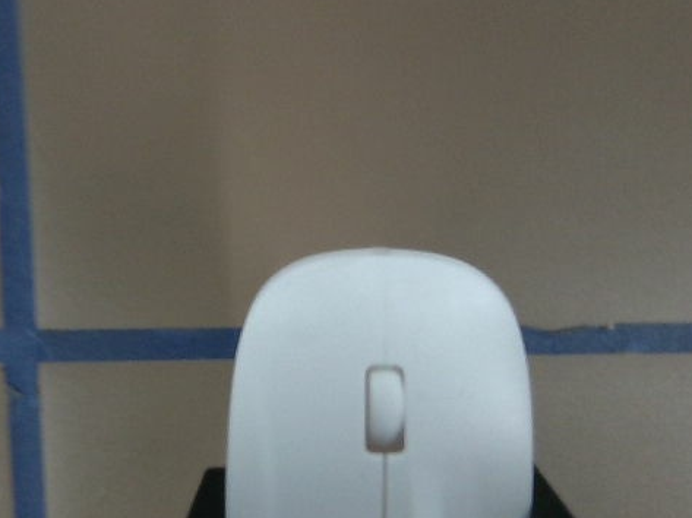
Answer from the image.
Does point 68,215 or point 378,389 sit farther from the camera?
point 68,215
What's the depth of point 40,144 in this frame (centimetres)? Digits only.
19.8
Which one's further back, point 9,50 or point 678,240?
point 678,240
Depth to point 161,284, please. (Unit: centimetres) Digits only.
20.7
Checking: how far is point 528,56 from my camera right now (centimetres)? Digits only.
21.3
